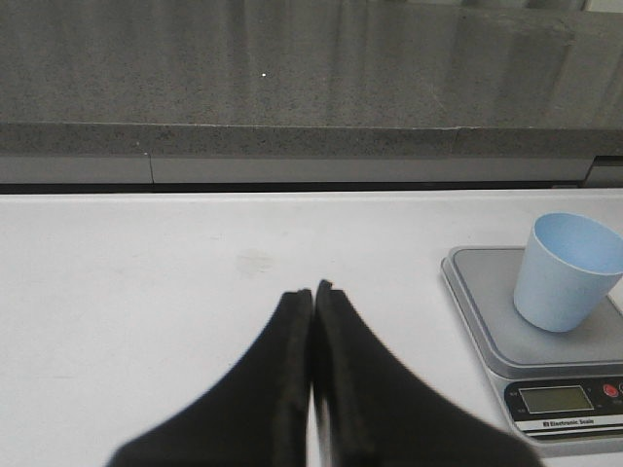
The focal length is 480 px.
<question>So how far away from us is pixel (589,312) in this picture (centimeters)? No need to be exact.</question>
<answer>40 cm</answer>
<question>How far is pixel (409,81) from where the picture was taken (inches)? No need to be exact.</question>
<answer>27 in</answer>
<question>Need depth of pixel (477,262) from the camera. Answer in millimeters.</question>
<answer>479 mm</answer>
